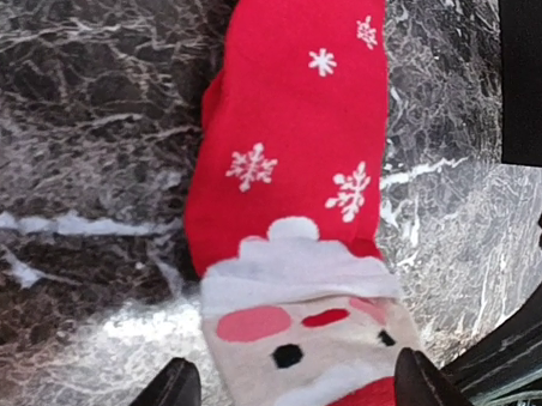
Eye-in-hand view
jaw tips to the red sock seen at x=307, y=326 forward along the gripper's pointing direction:
0.7 inches
